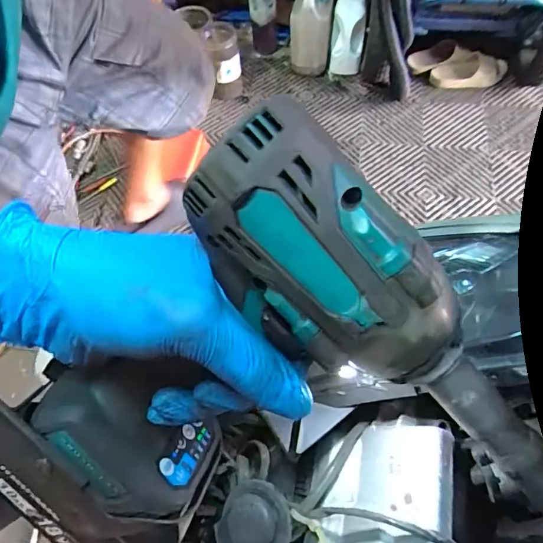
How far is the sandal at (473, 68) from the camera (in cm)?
153.0
